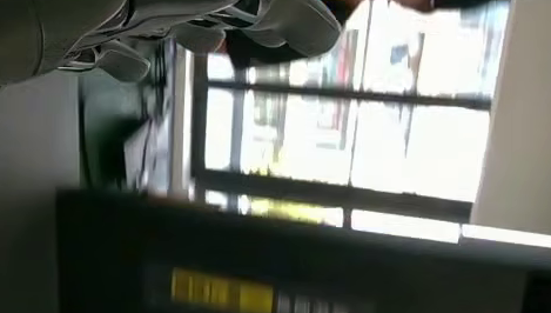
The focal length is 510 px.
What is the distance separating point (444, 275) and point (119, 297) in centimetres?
26.2

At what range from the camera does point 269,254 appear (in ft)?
1.34

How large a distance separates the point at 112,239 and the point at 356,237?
0.657 ft

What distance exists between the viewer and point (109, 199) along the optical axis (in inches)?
16.32

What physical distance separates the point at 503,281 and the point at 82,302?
0.34 metres

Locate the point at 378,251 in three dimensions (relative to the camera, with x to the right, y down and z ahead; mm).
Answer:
(77, 72, 398)

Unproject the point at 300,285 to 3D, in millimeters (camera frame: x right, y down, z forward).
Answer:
(18, 103, 409)

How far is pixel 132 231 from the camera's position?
0.41 meters

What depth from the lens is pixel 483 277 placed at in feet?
1.28

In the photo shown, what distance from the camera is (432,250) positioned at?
1.292 ft

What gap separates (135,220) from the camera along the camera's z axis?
413 millimetres

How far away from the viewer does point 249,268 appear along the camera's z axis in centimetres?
41.2

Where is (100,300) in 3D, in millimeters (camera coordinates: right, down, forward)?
(-153, 126, 424)

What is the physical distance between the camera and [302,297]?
0.41 meters

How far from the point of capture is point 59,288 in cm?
42.3
